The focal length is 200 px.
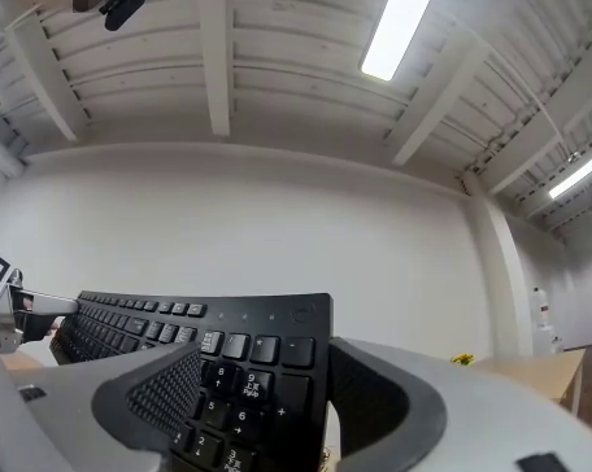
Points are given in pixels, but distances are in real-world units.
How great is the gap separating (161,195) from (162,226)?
0.273 m

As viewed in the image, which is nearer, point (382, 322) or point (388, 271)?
point (382, 322)

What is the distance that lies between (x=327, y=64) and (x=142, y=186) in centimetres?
176.5

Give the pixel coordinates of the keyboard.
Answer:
(249, 403)

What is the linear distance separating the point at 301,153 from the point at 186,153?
1.005 meters

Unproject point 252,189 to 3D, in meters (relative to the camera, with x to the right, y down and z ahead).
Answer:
(-0.331, -0.360, 1.465)

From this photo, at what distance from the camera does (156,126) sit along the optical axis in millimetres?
1408

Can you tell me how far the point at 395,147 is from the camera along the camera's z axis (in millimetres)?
1809

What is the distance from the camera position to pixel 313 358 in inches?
3.82

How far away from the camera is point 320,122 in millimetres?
1790

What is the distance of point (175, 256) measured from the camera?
111.3 centimetres

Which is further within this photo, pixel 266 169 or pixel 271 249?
pixel 266 169

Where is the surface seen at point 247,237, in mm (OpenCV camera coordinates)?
(-330, 13, 1300)

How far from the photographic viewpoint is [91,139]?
1.204 metres

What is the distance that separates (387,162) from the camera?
189.3 cm

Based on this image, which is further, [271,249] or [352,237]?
[352,237]

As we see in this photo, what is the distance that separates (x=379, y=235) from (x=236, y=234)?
3.745 feet

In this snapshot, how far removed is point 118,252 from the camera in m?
0.997
